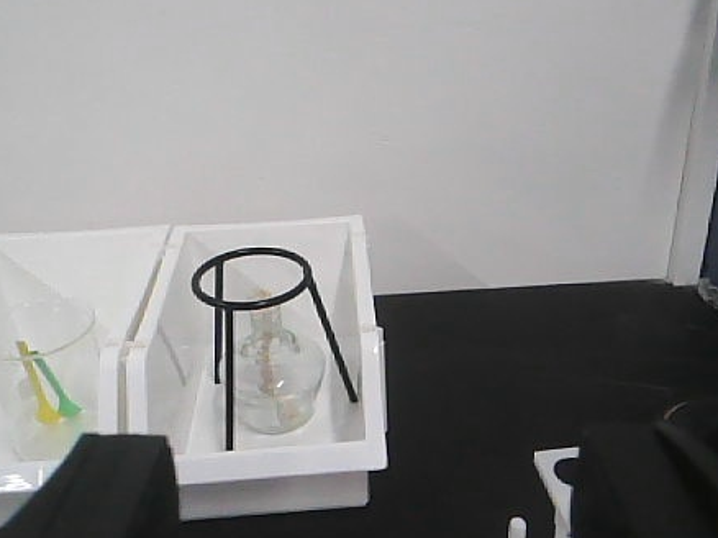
[INFO] distance between point (x=690, y=471) and point (x=628, y=36) (m): 0.634
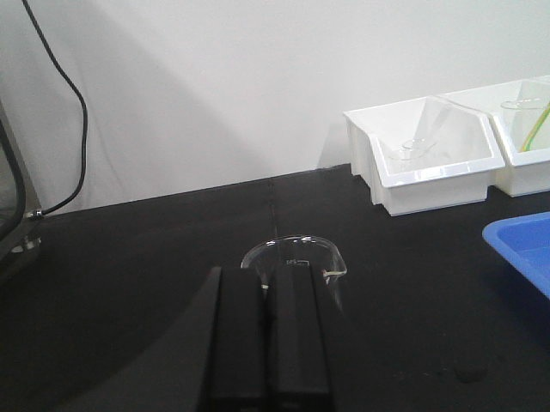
[INFO] distance between point (x=301, y=333) and point (x=209, y=28) (m): 0.745
